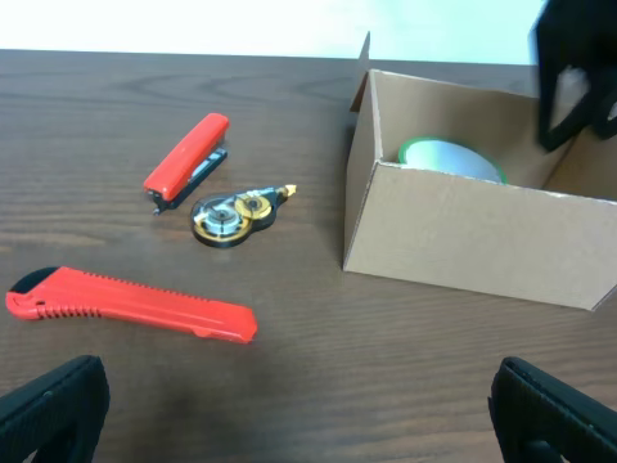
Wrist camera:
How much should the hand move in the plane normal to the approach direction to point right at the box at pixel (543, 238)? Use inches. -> Right: 6.1 in / down: 1.8 in.
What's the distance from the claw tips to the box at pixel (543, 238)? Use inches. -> 9.0 in.
